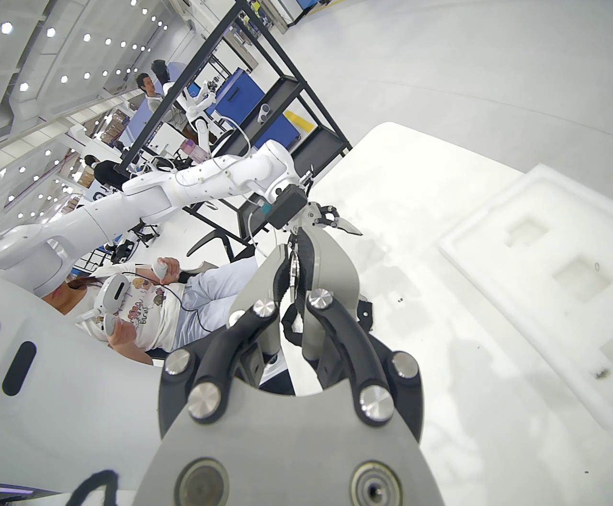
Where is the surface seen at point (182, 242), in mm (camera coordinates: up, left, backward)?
(13, 1648, -3158)

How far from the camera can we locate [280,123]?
6.950 feet

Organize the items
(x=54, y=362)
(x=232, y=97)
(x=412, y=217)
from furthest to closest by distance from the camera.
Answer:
(x=232, y=97)
(x=412, y=217)
(x=54, y=362)

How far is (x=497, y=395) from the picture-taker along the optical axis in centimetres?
28.7

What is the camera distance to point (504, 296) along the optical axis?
0.305 metres

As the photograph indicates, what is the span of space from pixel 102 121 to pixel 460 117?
598.4 centimetres

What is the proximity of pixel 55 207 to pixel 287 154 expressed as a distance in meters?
6.563

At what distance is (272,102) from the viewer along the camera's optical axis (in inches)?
42.11

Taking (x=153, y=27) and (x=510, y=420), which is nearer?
(x=510, y=420)

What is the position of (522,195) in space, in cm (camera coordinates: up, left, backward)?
(7.6, -35.0, -33.9)

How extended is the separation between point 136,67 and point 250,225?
643.1 cm

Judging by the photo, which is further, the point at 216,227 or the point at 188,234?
the point at 188,234

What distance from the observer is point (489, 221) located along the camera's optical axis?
0.356m

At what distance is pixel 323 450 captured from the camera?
0.050 meters

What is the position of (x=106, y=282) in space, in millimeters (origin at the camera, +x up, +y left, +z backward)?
(-135, 672, -764)

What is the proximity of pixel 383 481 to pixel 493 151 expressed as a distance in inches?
57.39

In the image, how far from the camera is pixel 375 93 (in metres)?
1.909

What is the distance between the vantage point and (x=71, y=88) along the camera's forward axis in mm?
4044

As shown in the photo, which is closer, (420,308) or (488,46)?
(420,308)

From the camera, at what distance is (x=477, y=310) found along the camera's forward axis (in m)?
0.347

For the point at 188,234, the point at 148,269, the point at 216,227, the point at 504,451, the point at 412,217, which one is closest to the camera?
the point at 504,451

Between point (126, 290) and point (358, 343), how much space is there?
985 millimetres

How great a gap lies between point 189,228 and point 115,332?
280.7 centimetres
